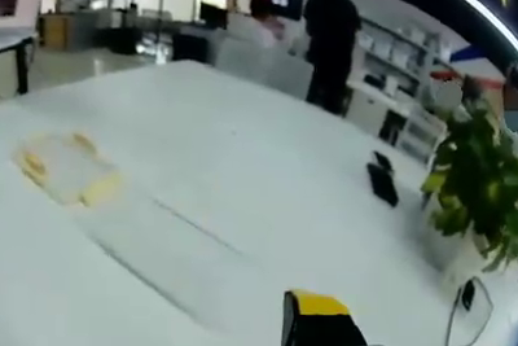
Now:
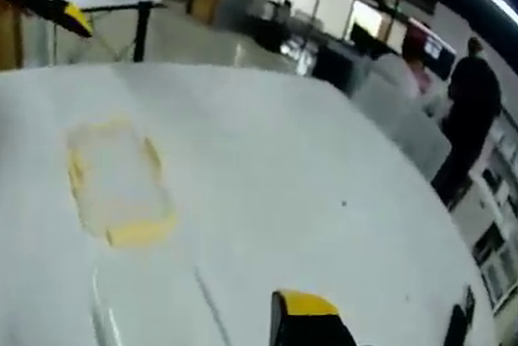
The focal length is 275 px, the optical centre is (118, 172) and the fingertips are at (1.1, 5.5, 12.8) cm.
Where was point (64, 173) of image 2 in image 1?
[22, 177]
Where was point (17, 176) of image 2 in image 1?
out of view
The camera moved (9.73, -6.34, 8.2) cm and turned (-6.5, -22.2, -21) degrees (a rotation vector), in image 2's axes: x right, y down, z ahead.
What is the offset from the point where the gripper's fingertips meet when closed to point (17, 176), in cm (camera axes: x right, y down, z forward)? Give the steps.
Same point in image 1: out of view, so can't triangulate
Depth by eye ≈ 33.0 cm
Right of the camera ≈ -12.8 cm
Down from the camera ≈ 0.5 cm
From the fingertips = (right, down, depth) - fingertips = (-12.8, 0.5, 33.0) - (1.1, 5.5, 12.8) = (-13.9, -5.0, 20.2) cm
Would closing now pinch that exact spot? no
